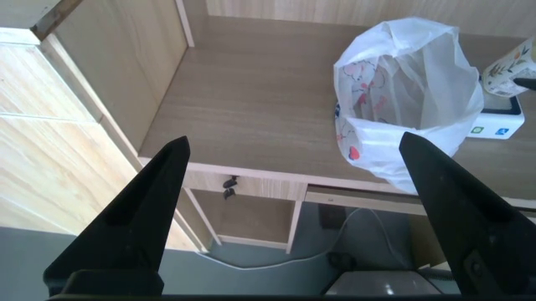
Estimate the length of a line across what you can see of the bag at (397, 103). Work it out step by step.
Real size ≈ 29.1 cm
Opposite edges: (344, 157), (458, 42)
Size in pixels = √((458 − 344)² + (157 − 42)²) = 162 px
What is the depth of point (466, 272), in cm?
8.7
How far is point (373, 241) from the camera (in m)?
1.132
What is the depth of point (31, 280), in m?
1.102
